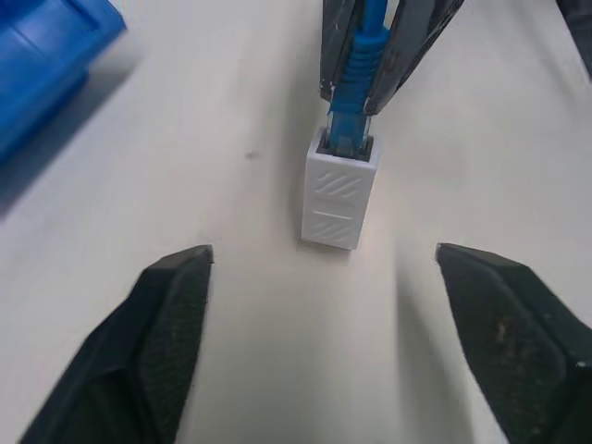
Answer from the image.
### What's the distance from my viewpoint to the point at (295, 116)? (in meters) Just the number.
0.175

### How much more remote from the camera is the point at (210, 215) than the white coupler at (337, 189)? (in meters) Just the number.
0.031

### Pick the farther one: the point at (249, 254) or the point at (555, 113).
point at (555, 113)

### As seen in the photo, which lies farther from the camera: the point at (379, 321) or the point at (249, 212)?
point at (249, 212)

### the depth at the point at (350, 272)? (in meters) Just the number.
0.125

